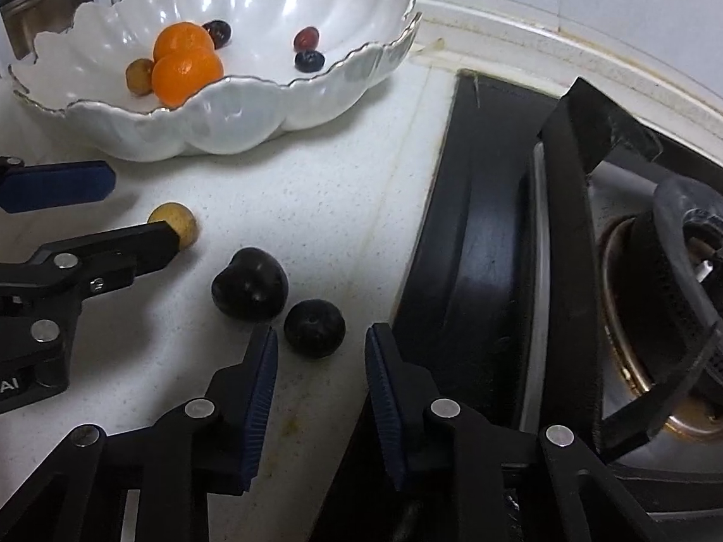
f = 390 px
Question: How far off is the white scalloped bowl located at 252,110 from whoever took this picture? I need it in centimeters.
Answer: 15.7

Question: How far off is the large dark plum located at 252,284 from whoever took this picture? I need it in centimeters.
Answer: 13.8

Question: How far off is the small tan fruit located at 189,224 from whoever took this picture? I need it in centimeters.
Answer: 16.7

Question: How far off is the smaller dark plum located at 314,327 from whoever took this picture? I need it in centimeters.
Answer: 13.7

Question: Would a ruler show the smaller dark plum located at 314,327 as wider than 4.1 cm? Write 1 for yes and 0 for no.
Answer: 0

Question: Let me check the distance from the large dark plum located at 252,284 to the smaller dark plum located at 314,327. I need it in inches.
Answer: 1.1

